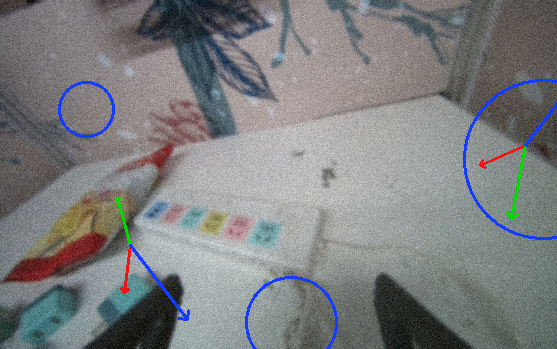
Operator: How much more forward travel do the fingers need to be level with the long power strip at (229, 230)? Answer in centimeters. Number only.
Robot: 14.0
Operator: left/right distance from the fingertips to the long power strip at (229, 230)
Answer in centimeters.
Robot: 6.2 left
